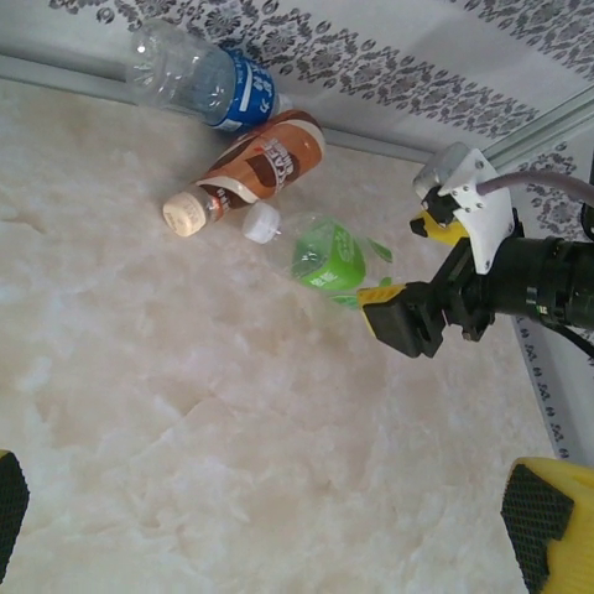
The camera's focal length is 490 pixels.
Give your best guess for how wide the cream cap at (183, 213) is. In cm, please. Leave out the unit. 3.3
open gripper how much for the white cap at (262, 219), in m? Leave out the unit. 0.029
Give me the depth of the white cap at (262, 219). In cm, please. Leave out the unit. 39.7
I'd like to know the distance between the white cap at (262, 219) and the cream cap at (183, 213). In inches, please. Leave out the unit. 2.6
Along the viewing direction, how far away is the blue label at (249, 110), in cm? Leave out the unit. 42.3
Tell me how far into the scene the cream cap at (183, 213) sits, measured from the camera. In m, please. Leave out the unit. 0.371
